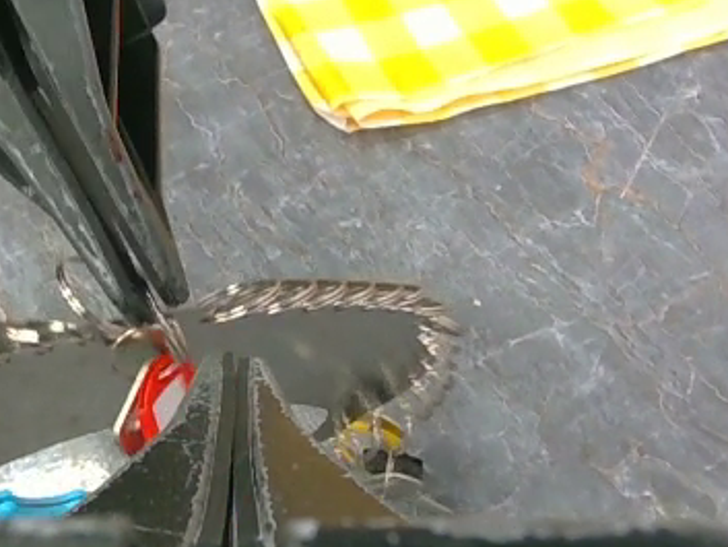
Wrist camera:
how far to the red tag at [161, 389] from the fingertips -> 0.029 metres
